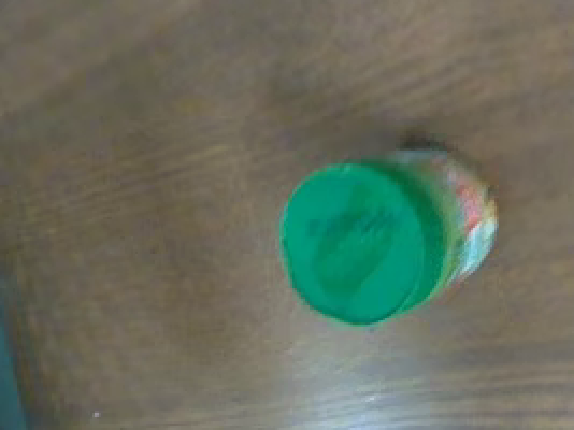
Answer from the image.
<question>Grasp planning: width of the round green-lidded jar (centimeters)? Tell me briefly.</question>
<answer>Around 5.8 cm, I'd say.</answer>
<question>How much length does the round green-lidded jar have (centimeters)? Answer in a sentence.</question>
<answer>I'd put the round green-lidded jar at 9.9 cm.</answer>
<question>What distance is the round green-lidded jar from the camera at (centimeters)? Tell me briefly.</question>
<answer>26.4 cm, roughly.</answer>
